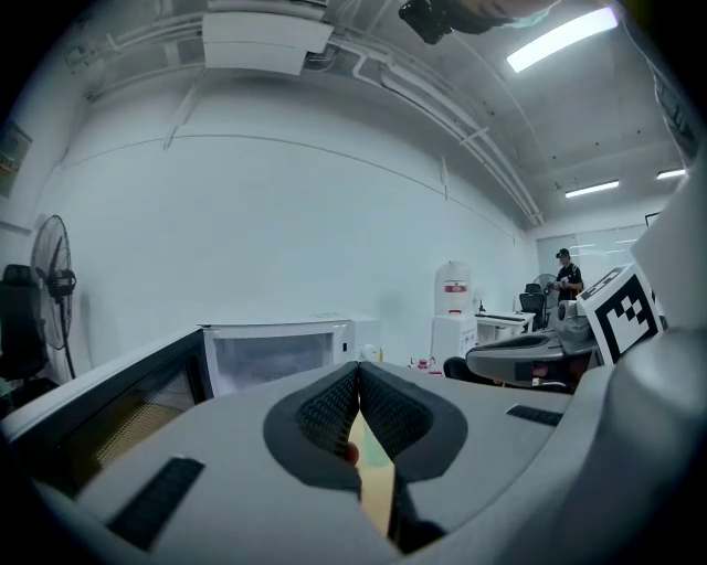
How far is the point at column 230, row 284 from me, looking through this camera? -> 791 millimeters.
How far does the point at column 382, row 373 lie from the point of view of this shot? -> 89 millimeters.
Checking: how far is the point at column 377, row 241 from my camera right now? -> 1196 millimeters.
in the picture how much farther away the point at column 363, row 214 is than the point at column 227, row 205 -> 379 millimeters.
